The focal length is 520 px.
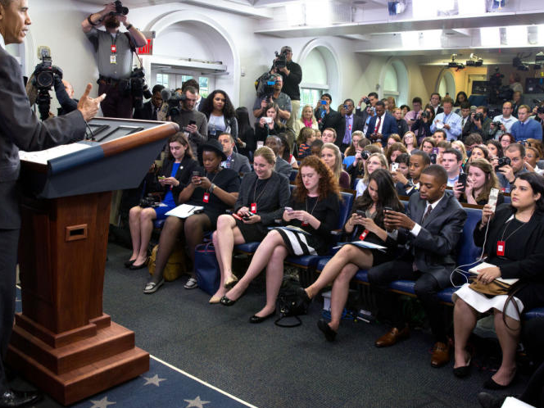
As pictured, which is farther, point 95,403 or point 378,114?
point 378,114

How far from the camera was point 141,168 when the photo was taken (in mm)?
2317

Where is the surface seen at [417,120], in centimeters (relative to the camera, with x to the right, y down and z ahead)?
(264, -153, 955)

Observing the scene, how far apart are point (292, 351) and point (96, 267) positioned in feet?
4.37

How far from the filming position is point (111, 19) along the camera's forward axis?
612 centimetres

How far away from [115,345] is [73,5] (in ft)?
18.8

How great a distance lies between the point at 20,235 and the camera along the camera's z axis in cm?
236

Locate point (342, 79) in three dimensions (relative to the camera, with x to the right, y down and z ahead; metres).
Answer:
(1.64, -2.91, 12.13)

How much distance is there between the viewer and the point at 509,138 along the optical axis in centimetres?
579

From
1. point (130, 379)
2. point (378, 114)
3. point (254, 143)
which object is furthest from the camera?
point (378, 114)

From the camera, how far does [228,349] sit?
3.12m

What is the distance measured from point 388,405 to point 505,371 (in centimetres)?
72

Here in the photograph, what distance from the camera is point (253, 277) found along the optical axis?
379 cm

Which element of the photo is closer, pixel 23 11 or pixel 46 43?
pixel 23 11

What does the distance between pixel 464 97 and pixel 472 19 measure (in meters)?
3.03

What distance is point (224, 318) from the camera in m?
3.62

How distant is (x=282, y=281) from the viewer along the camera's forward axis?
4017 millimetres

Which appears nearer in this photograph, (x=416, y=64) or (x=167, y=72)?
(x=167, y=72)

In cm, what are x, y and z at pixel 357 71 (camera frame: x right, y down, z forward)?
(208, -323, 1271)

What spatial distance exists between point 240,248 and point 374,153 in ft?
4.80

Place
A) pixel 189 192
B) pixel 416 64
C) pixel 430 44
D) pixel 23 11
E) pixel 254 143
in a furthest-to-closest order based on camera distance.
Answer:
pixel 416 64, pixel 430 44, pixel 254 143, pixel 189 192, pixel 23 11

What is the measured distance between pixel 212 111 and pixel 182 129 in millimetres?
979

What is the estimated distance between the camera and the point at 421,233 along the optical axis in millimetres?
3269
